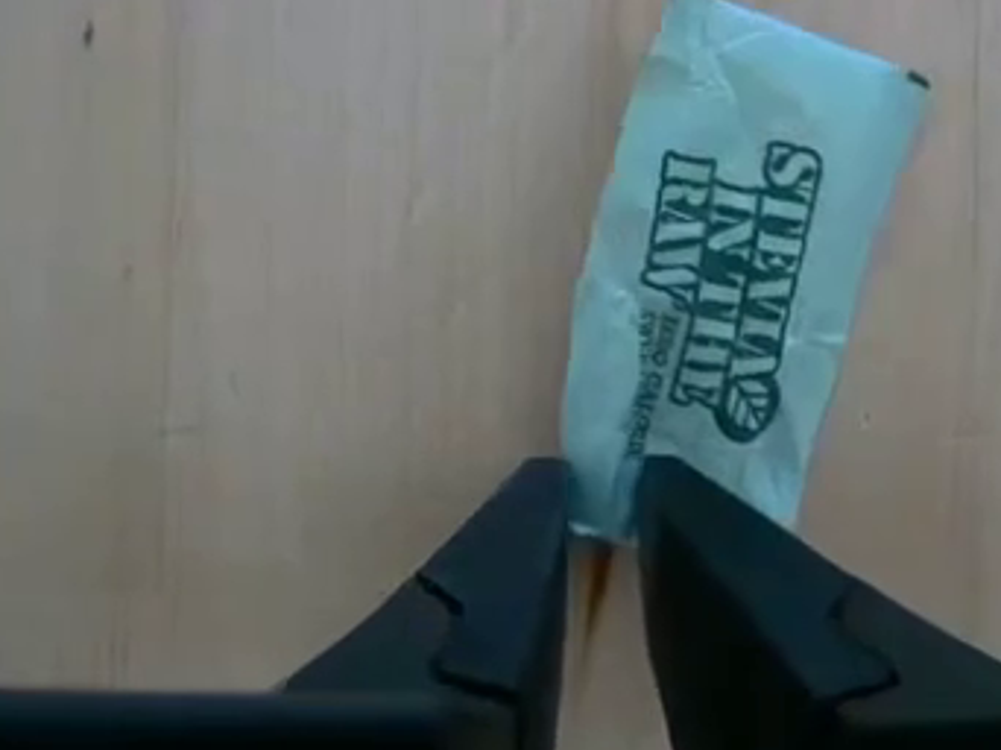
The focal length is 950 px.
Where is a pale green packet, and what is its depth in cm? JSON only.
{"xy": [771, 118], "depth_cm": 9.4}
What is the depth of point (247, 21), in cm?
10.3
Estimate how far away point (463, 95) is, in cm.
10.3
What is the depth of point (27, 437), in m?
0.101
